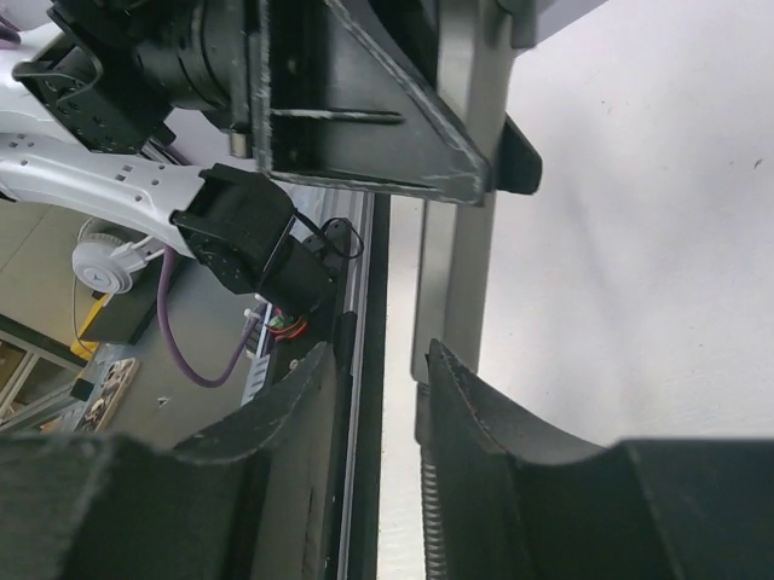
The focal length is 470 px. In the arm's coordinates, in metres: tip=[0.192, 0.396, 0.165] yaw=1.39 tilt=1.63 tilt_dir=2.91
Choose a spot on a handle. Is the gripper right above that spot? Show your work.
Handle: at (460, 242)
Going straight down, the gripper lands at: (560, 499)
Error right in the picture ≈ 0.031 m, after correcting for the viewing angle (in raw pixels, the point is left of the landing spot)
Error up in the picture ≈ 0.033 m
Picture right, in the arm's axes = (cos(yaw), sin(yaw)) = (cos(1.39), sin(1.39)) = (0.180, 0.984)
Picture up, in the arm's axes = (-sin(yaw), cos(yaw)) = (-0.984, 0.180)
Move = error right × picture right + error up × picture up = 0.031 × (0.180, 0.984) + 0.033 × (-0.984, 0.180) = (-0.027, 0.036) m
New position = tip + move = (0.192, 0.396) + (-0.027, 0.036) = (0.165, 0.432) m
Distance to move = √((-0.027)² + 0.036²) = 0.045 m
Lined up (within 0.02 m)? 0.045 ≥ 0.02, so no
